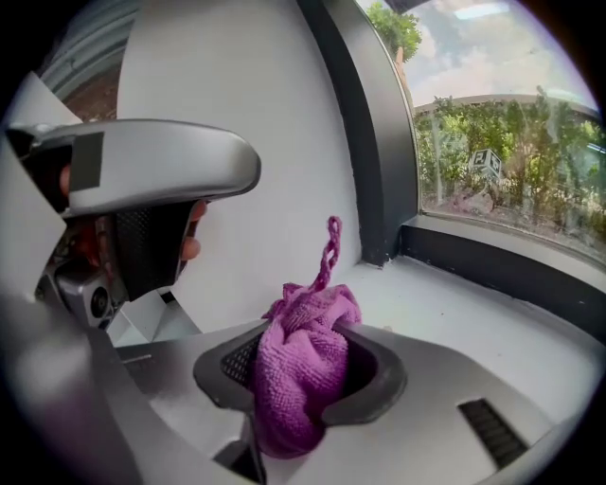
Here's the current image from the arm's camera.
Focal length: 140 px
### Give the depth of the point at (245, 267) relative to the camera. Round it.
14 centimetres

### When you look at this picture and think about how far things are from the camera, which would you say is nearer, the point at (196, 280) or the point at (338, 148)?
the point at (196, 280)

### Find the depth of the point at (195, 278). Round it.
12 centimetres

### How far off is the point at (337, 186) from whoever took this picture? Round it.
17 centimetres

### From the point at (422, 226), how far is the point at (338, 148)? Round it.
16 centimetres

